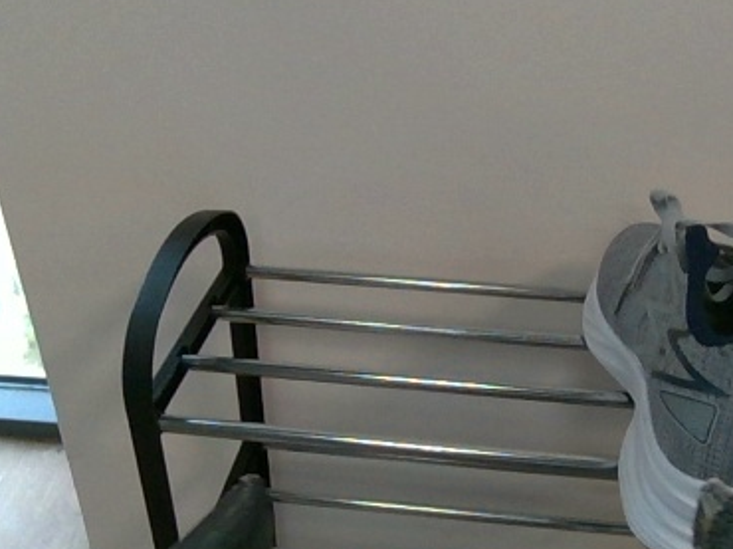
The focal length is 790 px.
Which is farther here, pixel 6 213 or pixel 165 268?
pixel 6 213

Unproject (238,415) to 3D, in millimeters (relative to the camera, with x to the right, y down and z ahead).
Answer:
(-108, 120, 669)

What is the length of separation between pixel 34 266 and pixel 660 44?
19.19 inches

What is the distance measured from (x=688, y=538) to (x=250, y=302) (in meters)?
0.371

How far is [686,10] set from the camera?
491mm

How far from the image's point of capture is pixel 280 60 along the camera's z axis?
0.539 m

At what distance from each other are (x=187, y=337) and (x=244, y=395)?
14.5 centimetres

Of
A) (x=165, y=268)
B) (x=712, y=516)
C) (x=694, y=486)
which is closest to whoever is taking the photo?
(x=712, y=516)

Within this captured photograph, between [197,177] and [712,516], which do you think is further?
[197,177]

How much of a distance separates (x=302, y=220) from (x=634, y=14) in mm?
263

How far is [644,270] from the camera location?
1.379 feet

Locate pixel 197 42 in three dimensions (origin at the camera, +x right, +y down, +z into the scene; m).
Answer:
(-0.111, -0.152, 0.541)

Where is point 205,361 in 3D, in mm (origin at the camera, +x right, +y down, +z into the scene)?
(-100, 55, 496)

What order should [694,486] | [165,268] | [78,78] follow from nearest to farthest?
[694,486] < [165,268] < [78,78]

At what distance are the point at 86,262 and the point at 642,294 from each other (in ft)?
1.392

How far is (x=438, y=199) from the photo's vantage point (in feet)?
1.858

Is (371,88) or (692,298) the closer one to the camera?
(692,298)

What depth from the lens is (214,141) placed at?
1.872 feet

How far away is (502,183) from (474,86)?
7.0cm

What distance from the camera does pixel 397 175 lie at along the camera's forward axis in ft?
1.848

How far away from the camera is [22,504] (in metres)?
1.180

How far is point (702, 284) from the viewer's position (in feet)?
1.115

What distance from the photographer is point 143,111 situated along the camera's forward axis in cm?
56.7
